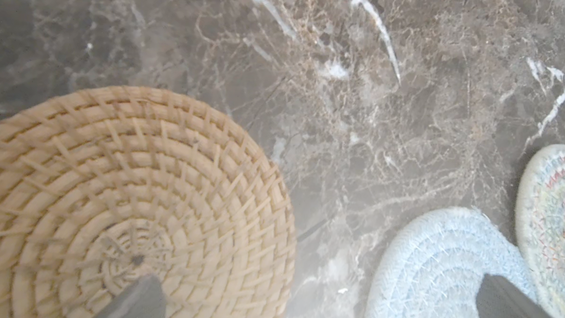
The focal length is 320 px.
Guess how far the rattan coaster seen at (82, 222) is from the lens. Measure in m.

roughly 0.094 metres

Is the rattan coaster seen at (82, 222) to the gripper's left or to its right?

left

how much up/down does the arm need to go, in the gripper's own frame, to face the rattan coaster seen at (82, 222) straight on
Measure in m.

up by 0.018 metres

